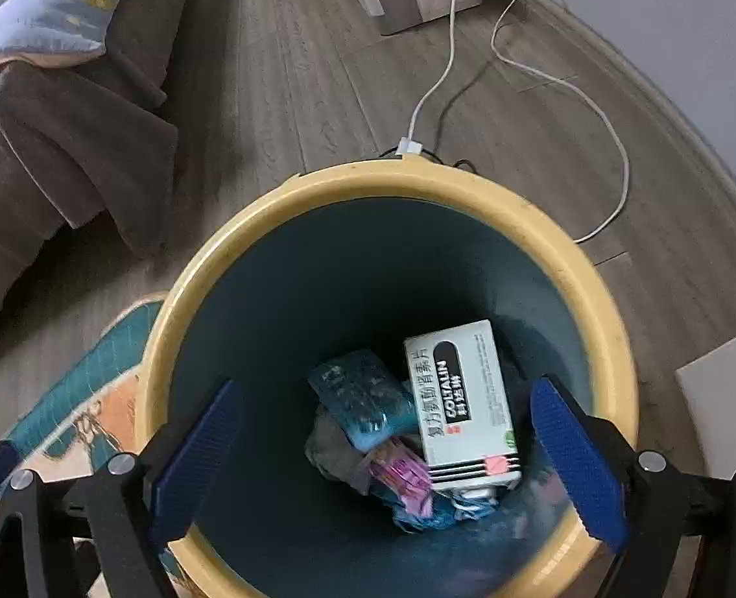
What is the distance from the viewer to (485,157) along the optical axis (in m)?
0.501

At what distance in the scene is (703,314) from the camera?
331mm

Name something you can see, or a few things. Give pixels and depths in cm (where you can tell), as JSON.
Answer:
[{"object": "white cable", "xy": [556, 80]}, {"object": "white Coltalin medicine box", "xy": [460, 404], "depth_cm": 29.1}, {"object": "teal blister pack", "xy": [363, 401], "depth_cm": 32.1}]

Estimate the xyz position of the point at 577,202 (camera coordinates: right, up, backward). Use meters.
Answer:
(0.258, 0.118, -0.434)

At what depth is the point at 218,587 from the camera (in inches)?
5.94

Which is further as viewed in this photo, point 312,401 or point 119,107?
point 119,107

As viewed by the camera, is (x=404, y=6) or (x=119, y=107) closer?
(x=119, y=107)

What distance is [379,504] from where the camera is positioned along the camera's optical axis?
0.347 m

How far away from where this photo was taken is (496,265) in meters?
0.215

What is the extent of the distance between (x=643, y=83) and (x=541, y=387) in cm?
51.9

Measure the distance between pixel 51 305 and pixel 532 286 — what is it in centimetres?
104.7

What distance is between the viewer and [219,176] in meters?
0.677

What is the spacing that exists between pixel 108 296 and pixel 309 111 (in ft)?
1.750

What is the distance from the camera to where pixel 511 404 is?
29.3cm

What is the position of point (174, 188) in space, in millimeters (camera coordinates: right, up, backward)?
(-395, 217, -717)

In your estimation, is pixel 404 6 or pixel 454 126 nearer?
pixel 454 126

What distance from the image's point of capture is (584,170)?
0.442 m

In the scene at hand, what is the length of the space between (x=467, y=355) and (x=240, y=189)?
1.658 ft
